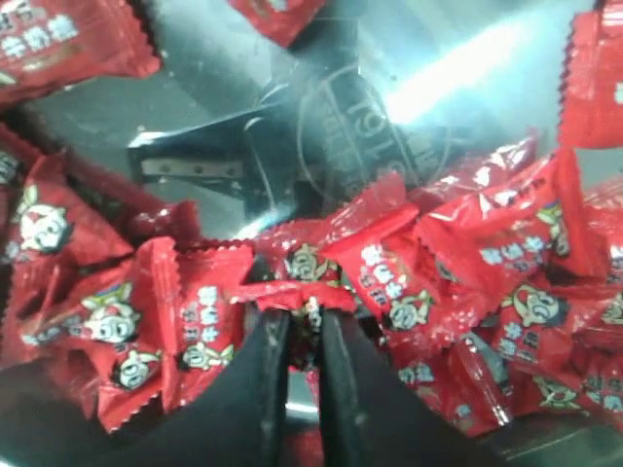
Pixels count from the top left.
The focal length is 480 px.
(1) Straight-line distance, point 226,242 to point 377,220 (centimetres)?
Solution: roughly 4.1 centimeters
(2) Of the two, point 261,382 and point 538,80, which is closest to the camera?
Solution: point 261,382
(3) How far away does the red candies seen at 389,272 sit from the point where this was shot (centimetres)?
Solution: roughly 10.1 centimeters
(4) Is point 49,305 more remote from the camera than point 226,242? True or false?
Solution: false
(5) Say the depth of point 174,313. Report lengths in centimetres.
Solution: roughly 11.1 centimeters
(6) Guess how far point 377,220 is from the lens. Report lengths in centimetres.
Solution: roughly 10.4 centimeters
